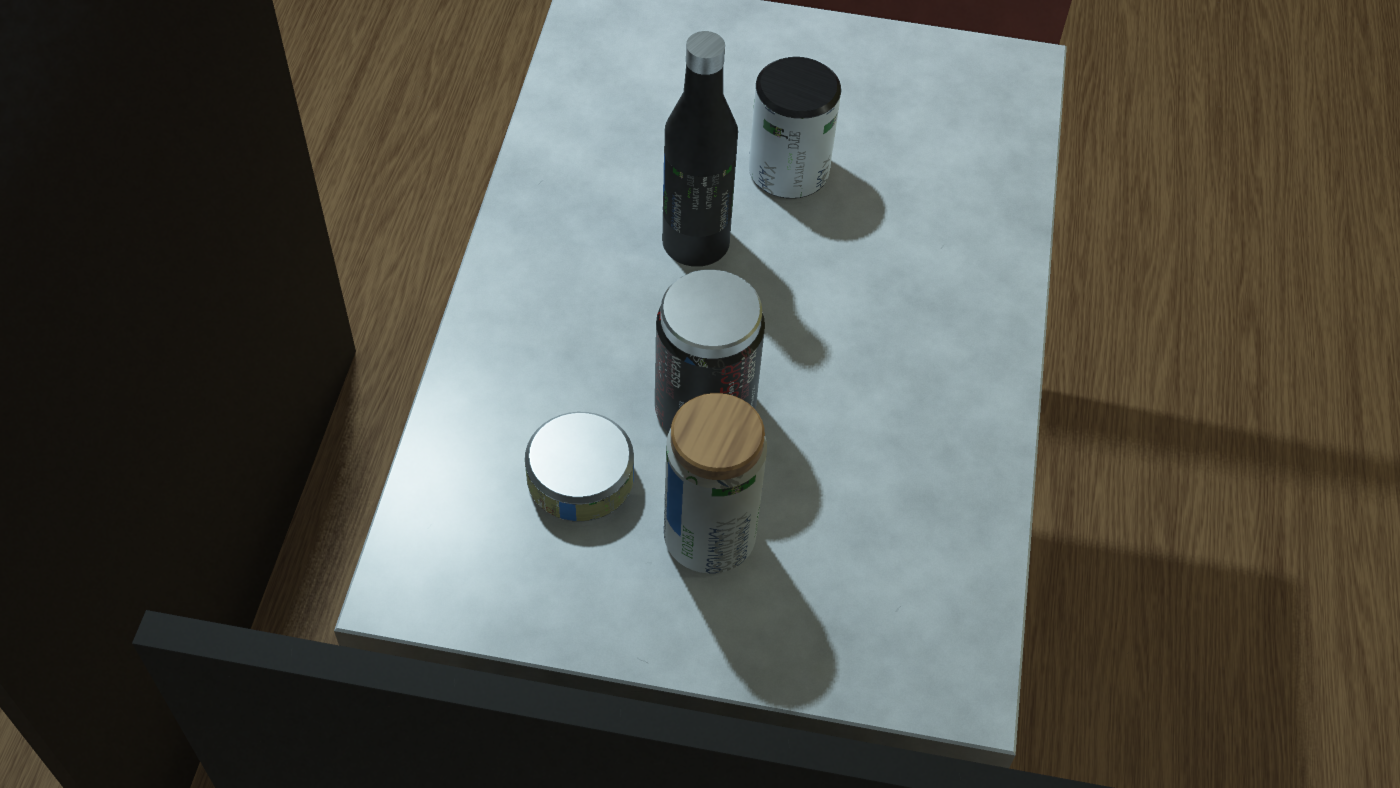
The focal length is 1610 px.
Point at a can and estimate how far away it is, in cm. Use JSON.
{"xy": [579, 466], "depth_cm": 124.3}
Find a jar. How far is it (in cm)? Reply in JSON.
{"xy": [713, 482], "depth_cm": 112.4}
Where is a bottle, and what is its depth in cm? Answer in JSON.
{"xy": [700, 159], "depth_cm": 129.4}
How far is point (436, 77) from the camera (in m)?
2.58
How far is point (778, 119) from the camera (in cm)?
137.3
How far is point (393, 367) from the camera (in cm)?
225.2
